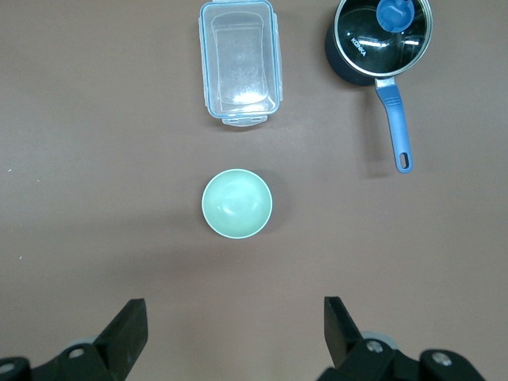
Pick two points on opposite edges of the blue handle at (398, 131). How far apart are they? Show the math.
True span ≈ 16.2 cm
Edge pixels: (386, 86), (409, 172)
Span in the image = sqrt((409 - 386)^2 + (172 - 86)^2) = 89 px
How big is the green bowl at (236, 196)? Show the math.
True span ≈ 13.6 cm
Edge pixels: (236, 169), (236, 238)
Span in the image = 238 - 169 = 69 px
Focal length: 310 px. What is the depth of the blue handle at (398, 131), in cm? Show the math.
Depth = focal length * true span / span in the image = 310 * 16.2 / 89 = 56.4 cm
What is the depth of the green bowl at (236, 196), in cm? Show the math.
Depth = focal length * true span / span in the image = 310 * 13.6 / 69 = 61.1 cm
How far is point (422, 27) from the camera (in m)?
0.546
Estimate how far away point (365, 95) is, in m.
0.622
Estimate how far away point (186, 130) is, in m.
0.622
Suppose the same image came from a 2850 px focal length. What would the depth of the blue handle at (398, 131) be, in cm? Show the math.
Depth = focal length * true span / span in the image = 2850 * 16.2 / 89 = 518.8 cm
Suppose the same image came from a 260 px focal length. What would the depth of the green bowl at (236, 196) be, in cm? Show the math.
Depth = focal length * true span / span in the image = 260 * 13.6 / 69 = 51.2 cm
